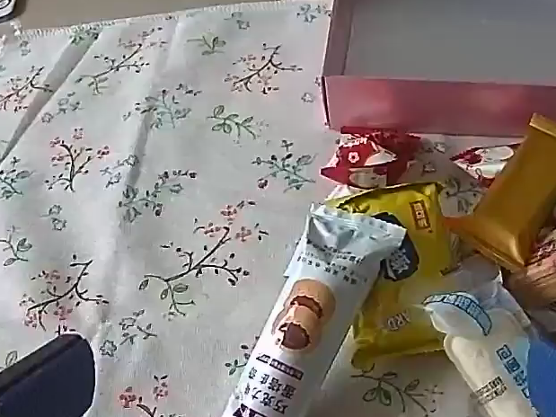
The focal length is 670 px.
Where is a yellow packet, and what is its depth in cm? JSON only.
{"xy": [392, 324], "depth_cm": 30.6}
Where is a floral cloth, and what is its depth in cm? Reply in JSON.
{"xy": [123, 182], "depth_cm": 41.9}
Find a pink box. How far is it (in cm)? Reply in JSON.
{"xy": [452, 32], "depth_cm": 49.2}
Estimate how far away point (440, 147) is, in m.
0.413
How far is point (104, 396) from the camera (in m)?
0.322
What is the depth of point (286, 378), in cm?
28.1
